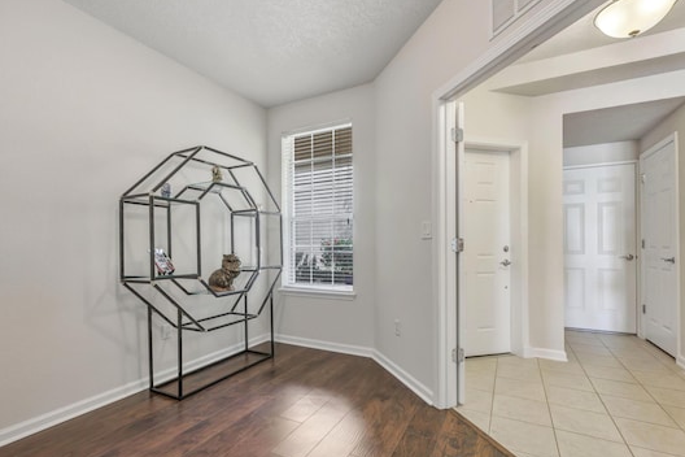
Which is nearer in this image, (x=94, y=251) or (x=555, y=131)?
(x=94, y=251)

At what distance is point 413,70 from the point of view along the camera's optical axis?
2.43 m

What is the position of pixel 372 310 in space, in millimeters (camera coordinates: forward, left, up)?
(3011, -280, -765)

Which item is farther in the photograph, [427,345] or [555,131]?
[555,131]

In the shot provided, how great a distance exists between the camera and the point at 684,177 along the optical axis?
292 cm

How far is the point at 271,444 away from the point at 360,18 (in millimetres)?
2599

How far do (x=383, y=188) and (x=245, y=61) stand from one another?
1.51 metres

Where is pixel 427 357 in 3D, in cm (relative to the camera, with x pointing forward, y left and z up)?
(217, -57, -86)

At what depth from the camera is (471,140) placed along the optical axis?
2.95m

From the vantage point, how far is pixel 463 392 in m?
2.07

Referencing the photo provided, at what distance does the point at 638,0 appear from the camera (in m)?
1.78

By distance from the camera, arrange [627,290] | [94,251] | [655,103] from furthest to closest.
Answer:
[627,290]
[655,103]
[94,251]

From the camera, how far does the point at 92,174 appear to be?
2.13m

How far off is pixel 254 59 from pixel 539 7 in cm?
201

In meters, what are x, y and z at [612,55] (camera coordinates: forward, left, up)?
(2.58, -2.07, 1.32)

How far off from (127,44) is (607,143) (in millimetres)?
4857

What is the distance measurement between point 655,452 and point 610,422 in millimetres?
282

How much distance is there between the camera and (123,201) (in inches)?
88.2

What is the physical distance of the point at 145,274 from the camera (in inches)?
95.0

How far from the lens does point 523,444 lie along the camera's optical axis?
166 cm

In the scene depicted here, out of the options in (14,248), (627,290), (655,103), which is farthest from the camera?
(627,290)

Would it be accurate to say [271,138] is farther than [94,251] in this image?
Yes

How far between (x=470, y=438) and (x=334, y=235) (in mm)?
2041
